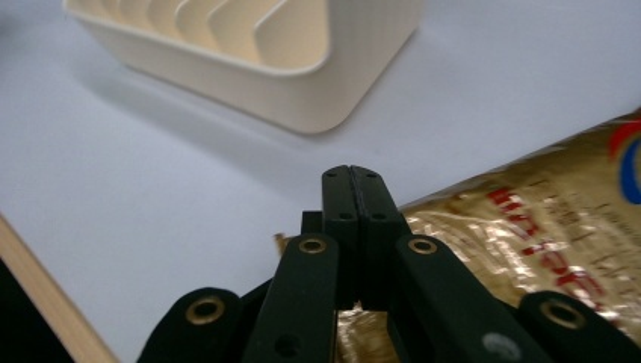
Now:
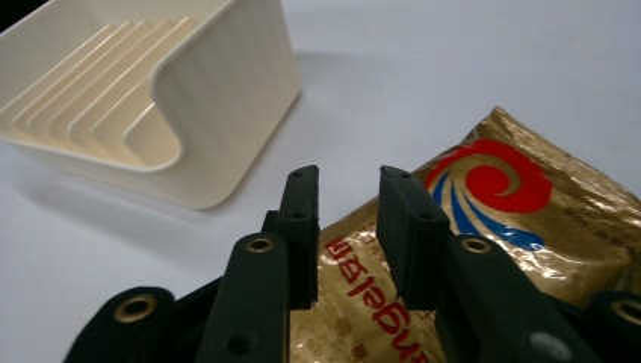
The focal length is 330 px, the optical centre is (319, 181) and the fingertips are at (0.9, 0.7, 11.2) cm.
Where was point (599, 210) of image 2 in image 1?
out of view
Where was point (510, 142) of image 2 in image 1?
out of view
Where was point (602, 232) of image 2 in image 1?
out of view
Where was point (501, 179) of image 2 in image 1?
out of view
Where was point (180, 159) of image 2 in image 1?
[321, 66]
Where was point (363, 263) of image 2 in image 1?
[538, 222]
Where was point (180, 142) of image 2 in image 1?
[328, 46]
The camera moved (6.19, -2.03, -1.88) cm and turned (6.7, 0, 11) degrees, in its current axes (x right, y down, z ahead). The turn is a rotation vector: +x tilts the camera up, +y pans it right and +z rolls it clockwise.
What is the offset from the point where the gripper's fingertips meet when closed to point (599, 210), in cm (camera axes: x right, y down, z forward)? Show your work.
In image 1: out of view, so can't triangulate
Depth ≈ 12.3 cm
Right of the camera = (x − centre x) × depth ÷ focal length = (599 − 319) × 12.3 ÷ 330 = 10.4 cm
Down from the camera = (y − centre y) × depth ÷ focal length = (210 − 181) × 12.3 ÷ 330 = 1.1 cm
Offset = (right, down, depth) − fingertips = (10.4, 1.1, 12.3) − (0.9, 0.7, 11.2) = (9.5, 0.4, 1.1) cm
Would closing now pinch that exact spot? no
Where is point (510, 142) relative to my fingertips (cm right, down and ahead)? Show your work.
In image 1: out of view, so can't triangulate
Depth ≈ 15.2 cm
Right of the camera = (x − centre x) × depth ÷ focal length = (510 − 319) × 15.2 ÷ 330 = 8.8 cm
Down from the camera = (y − centre y) × depth ÷ focal length = (142 − 181) × 15.2 ÷ 330 = -1.8 cm
Offset = (right, down, depth) − fingertips = (8.8, -1.8, 15.2) − (0.9, 0.7, 11.2) = (7.9, -2.5, 4.0) cm
Would closing now pinch that exact spot? no
